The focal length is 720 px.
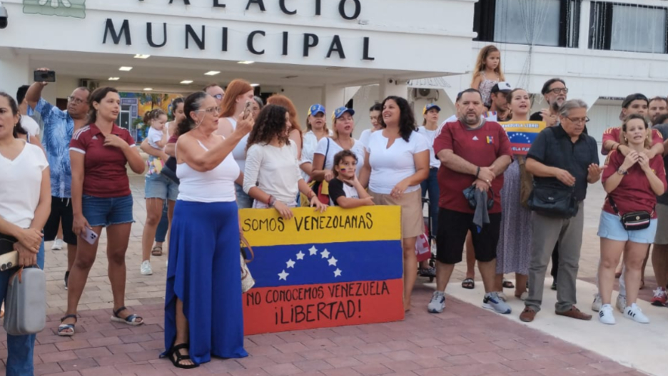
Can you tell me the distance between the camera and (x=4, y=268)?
4006 millimetres

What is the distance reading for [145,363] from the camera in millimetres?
5067

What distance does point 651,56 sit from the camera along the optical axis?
24.7 m

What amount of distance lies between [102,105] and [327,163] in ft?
7.23

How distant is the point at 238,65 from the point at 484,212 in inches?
421

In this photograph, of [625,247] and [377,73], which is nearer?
[625,247]

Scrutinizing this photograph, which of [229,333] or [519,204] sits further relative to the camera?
[519,204]

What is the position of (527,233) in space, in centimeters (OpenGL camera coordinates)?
(192, -45, -724)

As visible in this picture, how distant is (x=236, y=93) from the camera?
6032mm

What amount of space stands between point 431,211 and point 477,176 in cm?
207

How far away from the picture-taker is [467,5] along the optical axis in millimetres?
16521

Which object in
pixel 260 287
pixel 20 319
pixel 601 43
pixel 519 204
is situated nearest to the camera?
pixel 20 319

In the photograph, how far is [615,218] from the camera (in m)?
6.64

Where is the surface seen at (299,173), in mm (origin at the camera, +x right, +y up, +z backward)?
(-294, 122, -6102)

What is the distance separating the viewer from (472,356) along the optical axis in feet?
17.9

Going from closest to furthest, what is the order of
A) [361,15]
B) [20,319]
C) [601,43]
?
1. [20,319]
2. [361,15]
3. [601,43]

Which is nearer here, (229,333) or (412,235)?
(229,333)

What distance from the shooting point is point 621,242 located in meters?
6.64

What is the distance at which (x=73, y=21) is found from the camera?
43.9ft

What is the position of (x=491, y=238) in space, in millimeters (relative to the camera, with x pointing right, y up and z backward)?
(1450, -466, -6710)

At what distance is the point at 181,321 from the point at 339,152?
226cm

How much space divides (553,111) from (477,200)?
155 centimetres

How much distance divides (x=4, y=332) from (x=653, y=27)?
24.2 m
